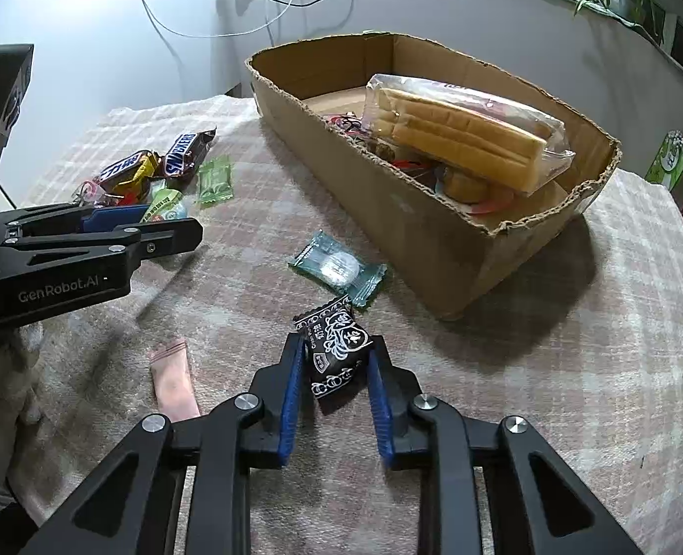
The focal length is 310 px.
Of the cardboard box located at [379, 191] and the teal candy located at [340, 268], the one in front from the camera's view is the cardboard box.
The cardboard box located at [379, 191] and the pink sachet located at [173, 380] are 0.12 metres apart.
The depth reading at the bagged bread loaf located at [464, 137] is 0.13 metres.
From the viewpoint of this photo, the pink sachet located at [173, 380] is 0.11 metres away.
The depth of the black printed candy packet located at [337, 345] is 0.12 metres.
